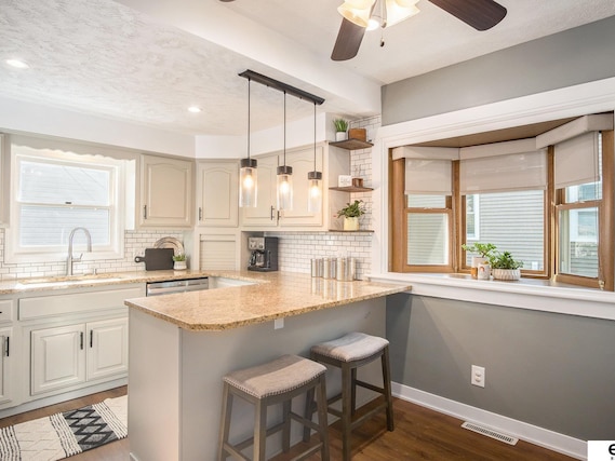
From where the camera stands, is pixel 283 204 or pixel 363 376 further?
pixel 363 376

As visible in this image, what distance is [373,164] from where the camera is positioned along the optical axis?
10.8 feet

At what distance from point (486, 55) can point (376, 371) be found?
2.60 metres

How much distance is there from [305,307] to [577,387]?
1800 millimetres

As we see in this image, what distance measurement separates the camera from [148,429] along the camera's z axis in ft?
6.92

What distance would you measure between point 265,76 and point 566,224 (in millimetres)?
2378

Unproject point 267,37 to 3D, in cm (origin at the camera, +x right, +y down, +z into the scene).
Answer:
(-26, -125, 236)

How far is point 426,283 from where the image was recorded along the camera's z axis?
2.93 m

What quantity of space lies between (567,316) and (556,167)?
1.06 metres

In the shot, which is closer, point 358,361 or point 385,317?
point 358,361

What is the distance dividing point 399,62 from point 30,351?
3675 millimetres

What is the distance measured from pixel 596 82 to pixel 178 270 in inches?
161

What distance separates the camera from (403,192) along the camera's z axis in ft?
10.6

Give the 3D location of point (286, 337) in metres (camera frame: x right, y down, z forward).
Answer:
(-0.13, 0.68, 2.31)

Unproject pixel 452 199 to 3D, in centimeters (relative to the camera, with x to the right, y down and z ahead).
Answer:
(128, -27, 317)

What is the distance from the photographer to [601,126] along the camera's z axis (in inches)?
85.8

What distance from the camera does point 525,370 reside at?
8.01ft

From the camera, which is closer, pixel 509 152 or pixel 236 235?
pixel 509 152

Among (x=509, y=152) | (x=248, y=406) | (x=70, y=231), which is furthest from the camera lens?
(x=70, y=231)

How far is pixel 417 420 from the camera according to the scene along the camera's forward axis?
271 centimetres

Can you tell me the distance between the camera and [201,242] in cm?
435

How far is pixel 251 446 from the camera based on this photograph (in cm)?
213

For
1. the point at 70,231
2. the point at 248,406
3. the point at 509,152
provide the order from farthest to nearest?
the point at 70,231, the point at 509,152, the point at 248,406
